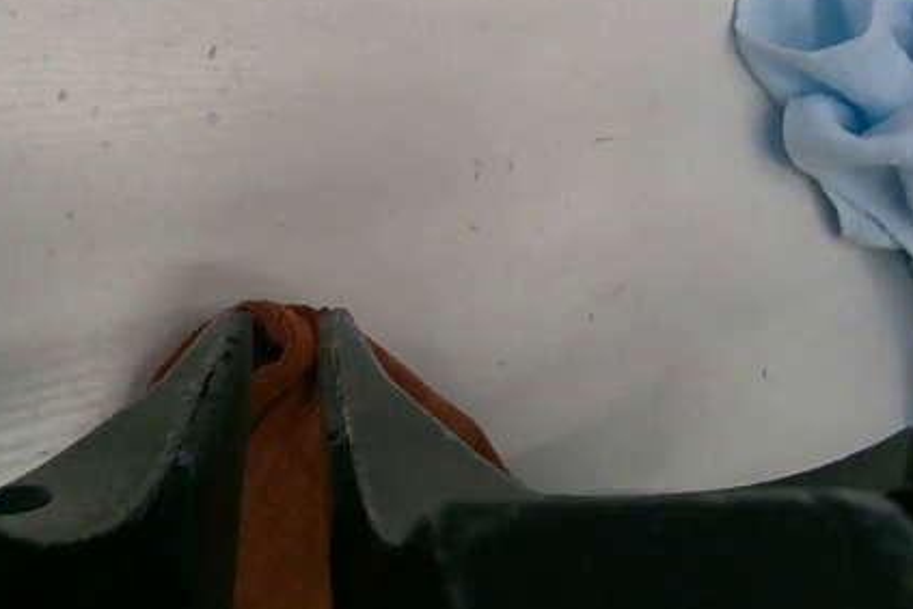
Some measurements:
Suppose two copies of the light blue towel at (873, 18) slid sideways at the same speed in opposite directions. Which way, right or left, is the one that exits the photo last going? left
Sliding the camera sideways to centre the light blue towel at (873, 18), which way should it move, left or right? right
